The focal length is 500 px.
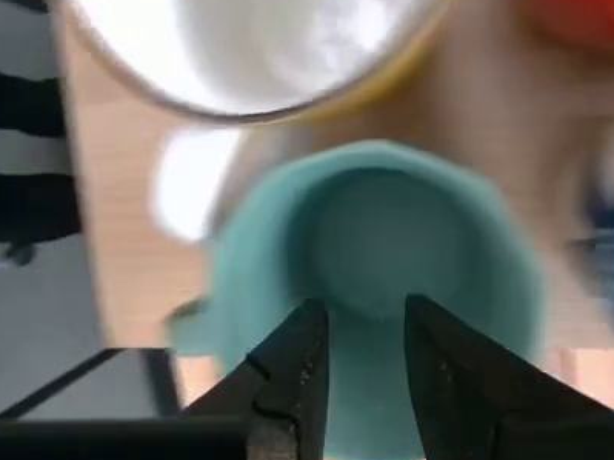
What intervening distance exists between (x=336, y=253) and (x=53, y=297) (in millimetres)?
1330

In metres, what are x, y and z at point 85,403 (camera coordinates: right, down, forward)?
(-0.602, 0.473, 1.364)

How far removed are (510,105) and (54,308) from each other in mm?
1366

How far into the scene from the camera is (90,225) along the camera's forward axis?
0.833 feet

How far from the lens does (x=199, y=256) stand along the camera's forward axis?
24.3cm

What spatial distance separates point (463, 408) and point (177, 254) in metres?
0.195

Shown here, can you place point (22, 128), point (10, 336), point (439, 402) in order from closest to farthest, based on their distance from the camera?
point (439, 402) → point (22, 128) → point (10, 336)

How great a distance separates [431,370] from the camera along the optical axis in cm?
8.3

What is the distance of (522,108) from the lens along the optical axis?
0.205 metres

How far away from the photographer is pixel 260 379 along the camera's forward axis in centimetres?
6.8

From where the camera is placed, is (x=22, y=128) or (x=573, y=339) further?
(x=22, y=128)

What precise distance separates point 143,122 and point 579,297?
214 millimetres

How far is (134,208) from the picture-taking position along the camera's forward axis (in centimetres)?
24.6

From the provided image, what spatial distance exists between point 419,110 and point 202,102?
0.128 metres

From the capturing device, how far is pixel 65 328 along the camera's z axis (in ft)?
4.346

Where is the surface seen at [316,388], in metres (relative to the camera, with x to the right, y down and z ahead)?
(0.001, 0.024, 0.074)

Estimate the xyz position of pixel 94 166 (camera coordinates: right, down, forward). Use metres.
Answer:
(-0.104, -0.031, 0.247)

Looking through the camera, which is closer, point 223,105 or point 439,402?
point 439,402

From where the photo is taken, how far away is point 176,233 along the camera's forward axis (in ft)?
0.798

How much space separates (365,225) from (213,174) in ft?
0.297

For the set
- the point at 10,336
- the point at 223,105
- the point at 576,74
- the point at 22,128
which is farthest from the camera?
the point at 10,336

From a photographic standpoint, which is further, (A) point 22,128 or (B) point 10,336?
(B) point 10,336

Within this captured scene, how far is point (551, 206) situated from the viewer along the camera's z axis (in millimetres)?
208
